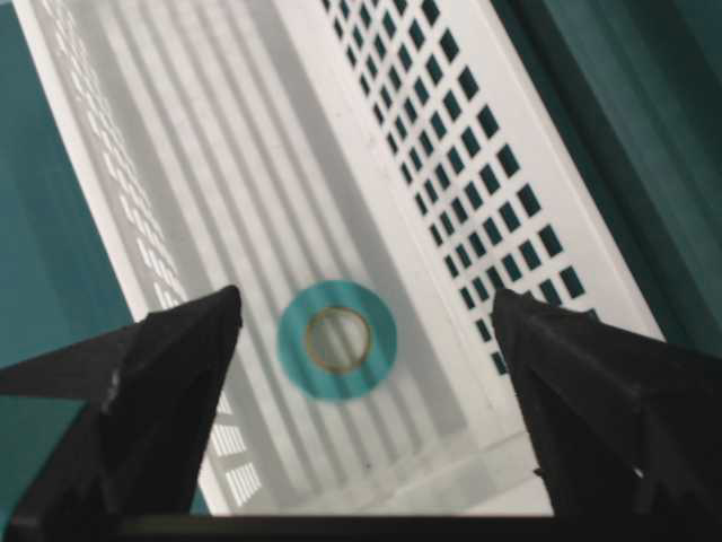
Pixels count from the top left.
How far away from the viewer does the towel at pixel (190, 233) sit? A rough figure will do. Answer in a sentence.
I can't spot any towel.

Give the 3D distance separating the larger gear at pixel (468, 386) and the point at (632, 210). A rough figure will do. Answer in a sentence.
I don't see any larger gear in this image.

